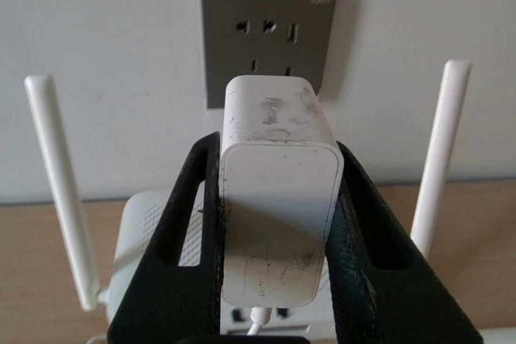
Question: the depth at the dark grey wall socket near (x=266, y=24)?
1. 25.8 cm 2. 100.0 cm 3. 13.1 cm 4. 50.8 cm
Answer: 1. 25.8 cm

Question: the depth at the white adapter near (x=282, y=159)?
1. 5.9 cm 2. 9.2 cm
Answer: 2. 9.2 cm

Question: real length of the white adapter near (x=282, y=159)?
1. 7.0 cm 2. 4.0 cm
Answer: 1. 7.0 cm

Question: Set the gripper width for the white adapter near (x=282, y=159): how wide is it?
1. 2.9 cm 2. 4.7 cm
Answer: 1. 2.9 cm

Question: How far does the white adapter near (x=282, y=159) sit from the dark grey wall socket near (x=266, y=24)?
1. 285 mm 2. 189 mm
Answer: 2. 189 mm

